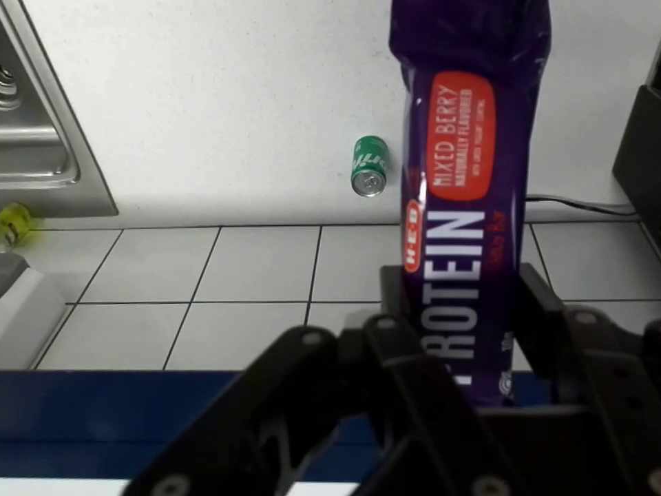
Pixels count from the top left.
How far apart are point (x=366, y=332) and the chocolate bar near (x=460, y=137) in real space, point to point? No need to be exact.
2 inches
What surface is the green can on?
The green can is on a white, lightly speckled countertop.
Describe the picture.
A black gripper holds a purple mixed berry protein bar in front of a white counter with a green can, a metal sink and white tiles.
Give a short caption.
Gripper holding a purple protein bar
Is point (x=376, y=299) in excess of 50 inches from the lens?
nope
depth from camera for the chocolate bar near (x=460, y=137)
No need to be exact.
5 inches
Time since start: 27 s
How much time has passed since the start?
27 seconds
